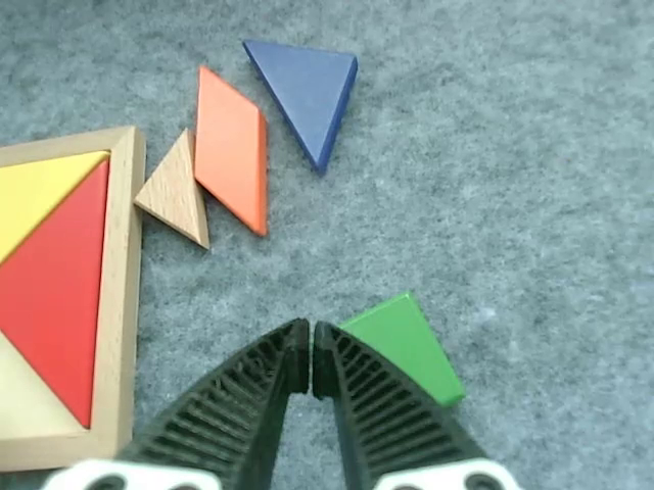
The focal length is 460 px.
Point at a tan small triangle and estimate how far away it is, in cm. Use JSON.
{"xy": [175, 194], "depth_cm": 16.6}
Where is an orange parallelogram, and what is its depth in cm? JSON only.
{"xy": [229, 148], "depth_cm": 16.8}
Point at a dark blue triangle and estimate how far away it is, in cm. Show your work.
Location: (306, 92)
Opposite edges: (280, 109), (357, 64)
Apparent span = √((357 - 280)² + (109 - 64)²) = 89 px
Actual span ≈ 3.3 cm
Depth = focal length · actual span / apparent span = 460 · 3.3 / 89 = 17.1 cm
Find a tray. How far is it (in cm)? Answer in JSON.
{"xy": [123, 306], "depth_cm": 15.5}
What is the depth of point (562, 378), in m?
0.138
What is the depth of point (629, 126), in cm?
15.8
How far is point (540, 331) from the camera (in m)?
0.142
